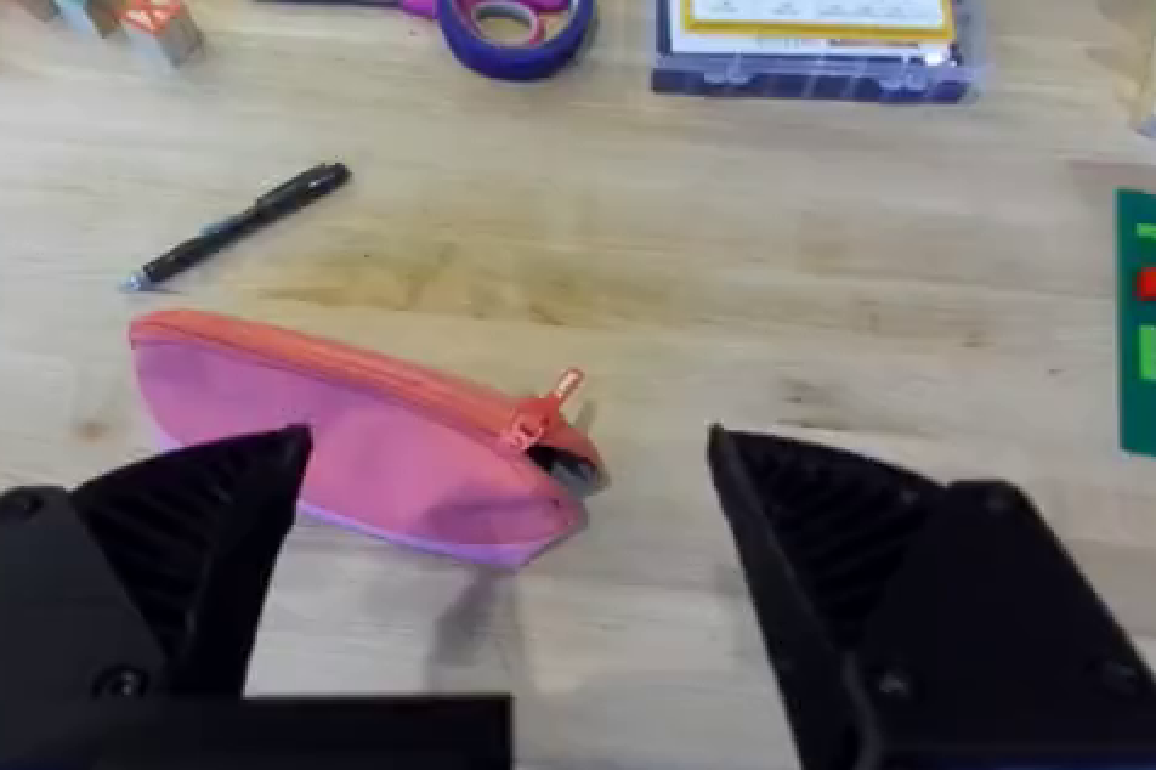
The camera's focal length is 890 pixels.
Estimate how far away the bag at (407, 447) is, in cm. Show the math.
Real span ≈ 22.8 cm
Opposite edges: (147, 406), (602, 478)
Span in pixels = √((602 - 147)² + (478 - 406)²) = 461 px
Depth = focal length · real span / span in pixels = 890 · 22.8 / 461 = 44.0 cm
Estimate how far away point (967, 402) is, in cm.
47.4
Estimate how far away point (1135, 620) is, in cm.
43.4
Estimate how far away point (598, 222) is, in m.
0.515
